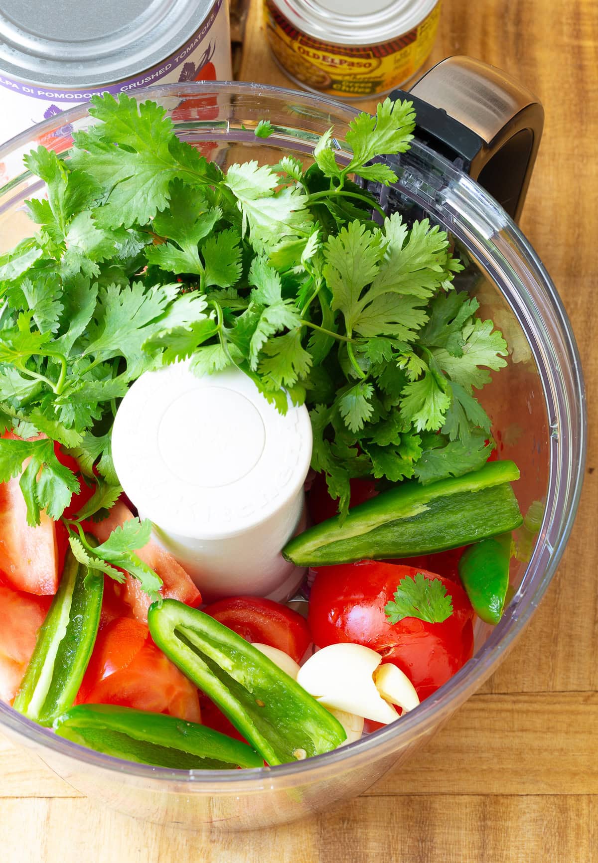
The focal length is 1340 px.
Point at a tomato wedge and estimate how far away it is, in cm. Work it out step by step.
Position in the image: (136, 674)
Opposite edges: (94, 648), (200, 713)
Size in the image = sqrt((200 - 94)^2 + (713 - 648)^2) = 124 px
Physical size ≈ 4.0 cm
Distance = focal length * physical size / size in the image = 1340 * 4.0 / 124 = 43.2 cm
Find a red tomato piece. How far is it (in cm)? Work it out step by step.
Position in the image: (370, 626)
Opposite edges: (313, 584), (470, 656)
Size in the image = sqrt((470 - 313)^2 + (656 - 584)^2) = 173 px
Physical size ≈ 5.7 cm
Distance = focal length * physical size / size in the image = 1340 * 5.7 / 173 = 44.2 cm
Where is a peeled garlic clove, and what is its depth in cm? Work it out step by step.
Position in the image: (346, 681)
Opposite edges: (310, 656), (398, 716)
Size in the image = sqrt((398 - 310)^2 + (716 - 656)^2) = 107 px
Physical size ≈ 3.4 cm
Distance = focal length * physical size / size in the image = 1340 * 3.4 / 107 = 42.6 cm
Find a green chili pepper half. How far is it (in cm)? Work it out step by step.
Position in the image: (415, 519)
Opposite edges: (284, 554), (514, 494)
Size in the image = sqrt((514 - 284)^2 + (554 - 494)^2) = 238 px
Physical size ≈ 7.9 cm
Distance = focal length * physical size / size in the image = 1340 * 7.9 / 238 = 44.5 cm
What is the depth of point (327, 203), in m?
0.429
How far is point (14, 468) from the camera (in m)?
0.422
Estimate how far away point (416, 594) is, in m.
0.433
